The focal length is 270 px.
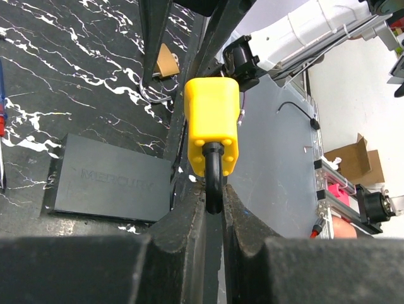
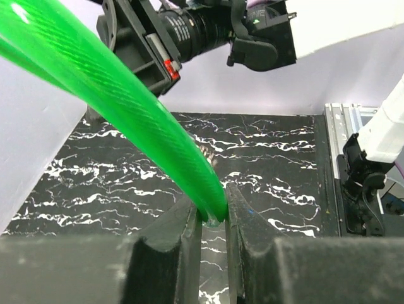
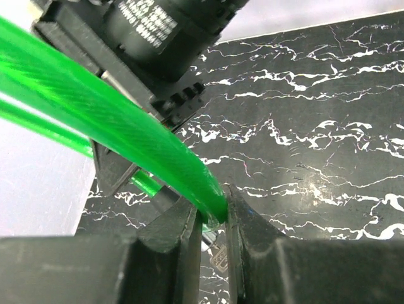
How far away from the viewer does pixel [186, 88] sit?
17.9 cm
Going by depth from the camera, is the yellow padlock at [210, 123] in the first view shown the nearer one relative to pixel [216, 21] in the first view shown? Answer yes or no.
Yes
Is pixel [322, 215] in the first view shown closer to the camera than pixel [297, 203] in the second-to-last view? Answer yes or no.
No
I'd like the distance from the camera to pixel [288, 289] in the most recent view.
3.1 cm
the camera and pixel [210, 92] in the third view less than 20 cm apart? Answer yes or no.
No
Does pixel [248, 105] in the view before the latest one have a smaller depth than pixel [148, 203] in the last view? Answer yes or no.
No
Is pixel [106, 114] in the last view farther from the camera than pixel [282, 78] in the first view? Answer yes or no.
No
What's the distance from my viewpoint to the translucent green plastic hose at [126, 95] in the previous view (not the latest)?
6.6 cm
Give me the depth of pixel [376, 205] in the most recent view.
36.1 cm
